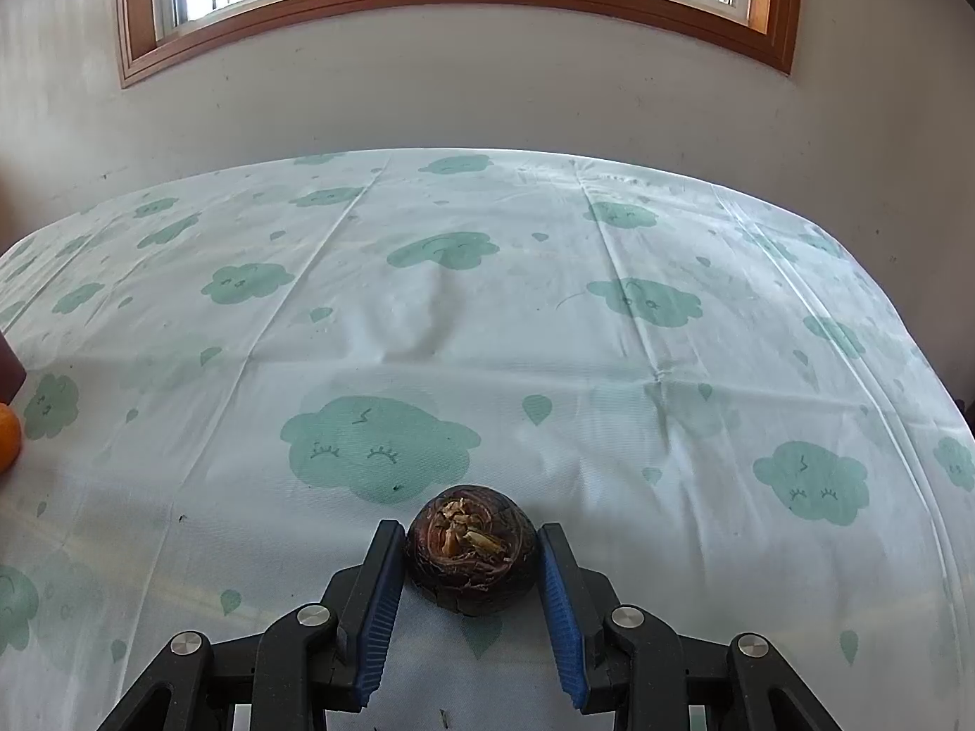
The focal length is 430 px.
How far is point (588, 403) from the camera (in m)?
0.167
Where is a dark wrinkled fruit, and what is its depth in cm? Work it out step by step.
Location: (472, 555)
Edges: (434, 498), (509, 604)
Span in the image = sqrt((509 - 434)**2 + (604 - 498)**2) = 130 px
True span ~ 3.5 cm
Distance = focal length * true span / span in the image = 430 * 3.5 / 130 = 11.6 cm
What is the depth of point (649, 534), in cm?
13.0
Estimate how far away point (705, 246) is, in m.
0.272
